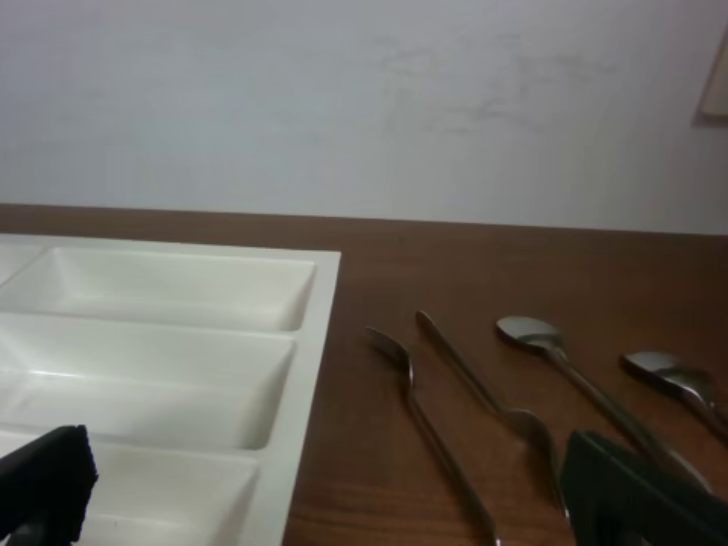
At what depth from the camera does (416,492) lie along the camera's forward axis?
284 mm

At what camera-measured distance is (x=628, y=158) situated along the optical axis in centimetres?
56.6

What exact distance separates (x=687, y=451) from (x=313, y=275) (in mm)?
281

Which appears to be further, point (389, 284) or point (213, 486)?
point (389, 284)

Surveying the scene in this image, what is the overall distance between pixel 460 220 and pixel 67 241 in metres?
0.431

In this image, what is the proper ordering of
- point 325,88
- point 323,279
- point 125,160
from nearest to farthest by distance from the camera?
1. point 323,279
2. point 325,88
3. point 125,160

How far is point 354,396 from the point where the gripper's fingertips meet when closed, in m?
0.259

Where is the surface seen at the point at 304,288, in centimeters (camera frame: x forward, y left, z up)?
(41.6, 5.2, -1.3)

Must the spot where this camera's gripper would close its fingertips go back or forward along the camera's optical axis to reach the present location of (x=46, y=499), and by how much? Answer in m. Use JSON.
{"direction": "back", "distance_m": 0.018}

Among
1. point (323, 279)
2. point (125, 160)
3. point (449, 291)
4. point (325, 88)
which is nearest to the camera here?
point (323, 279)

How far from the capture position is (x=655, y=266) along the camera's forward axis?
1.780ft

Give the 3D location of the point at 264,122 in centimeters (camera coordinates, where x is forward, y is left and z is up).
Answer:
(56.2, 11.6, 17.5)

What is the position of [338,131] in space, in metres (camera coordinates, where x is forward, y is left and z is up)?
(0.564, 0.030, 0.163)

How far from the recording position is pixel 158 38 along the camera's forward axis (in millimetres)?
521

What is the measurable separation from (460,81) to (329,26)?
14.9 centimetres

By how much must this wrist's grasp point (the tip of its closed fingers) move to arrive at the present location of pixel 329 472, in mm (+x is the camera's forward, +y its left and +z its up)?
(197, 12, -84)

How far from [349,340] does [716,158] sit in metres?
0.459

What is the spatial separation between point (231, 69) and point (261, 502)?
0.470 meters

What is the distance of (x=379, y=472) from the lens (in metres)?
0.294

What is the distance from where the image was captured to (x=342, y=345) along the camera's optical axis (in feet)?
1.310

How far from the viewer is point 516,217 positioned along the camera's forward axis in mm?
608

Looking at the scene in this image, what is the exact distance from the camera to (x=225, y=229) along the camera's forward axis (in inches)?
22.78

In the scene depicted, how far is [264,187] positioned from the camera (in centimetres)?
60.2

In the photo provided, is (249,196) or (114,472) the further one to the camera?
(249,196)

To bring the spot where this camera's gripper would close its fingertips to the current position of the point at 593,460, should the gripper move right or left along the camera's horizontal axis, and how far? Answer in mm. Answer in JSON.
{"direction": "right", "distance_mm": 48}

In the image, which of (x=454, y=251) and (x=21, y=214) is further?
(x=21, y=214)

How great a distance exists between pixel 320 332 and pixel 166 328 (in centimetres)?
10.8
